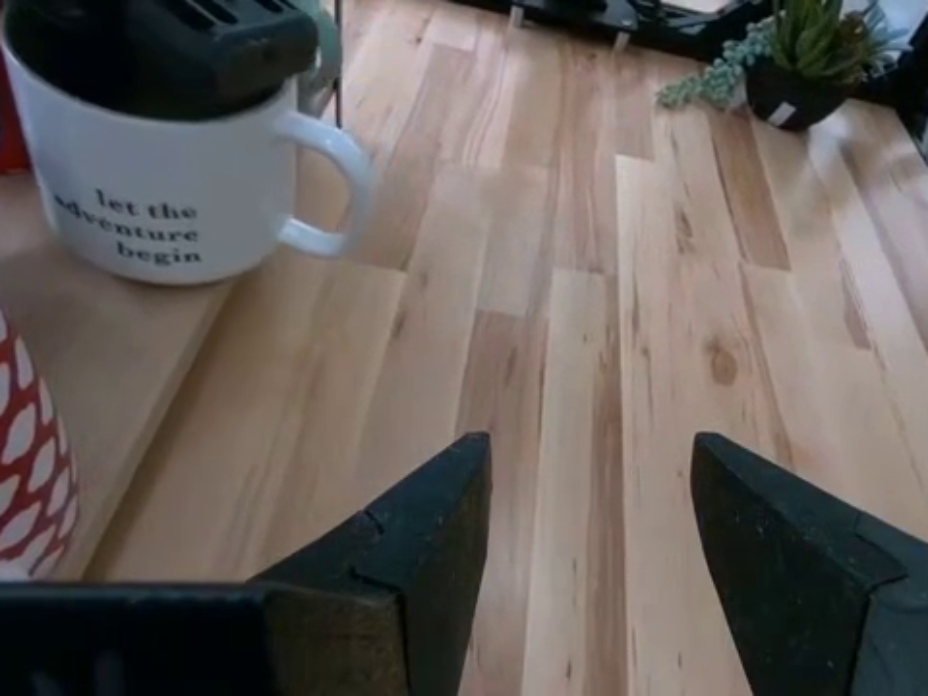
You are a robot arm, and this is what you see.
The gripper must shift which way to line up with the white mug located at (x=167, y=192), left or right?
left
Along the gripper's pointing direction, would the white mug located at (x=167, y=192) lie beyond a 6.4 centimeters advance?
Yep.
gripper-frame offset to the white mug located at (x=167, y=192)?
15.0 centimeters left; 3.3 centimeters up; 14.0 centimeters forward.
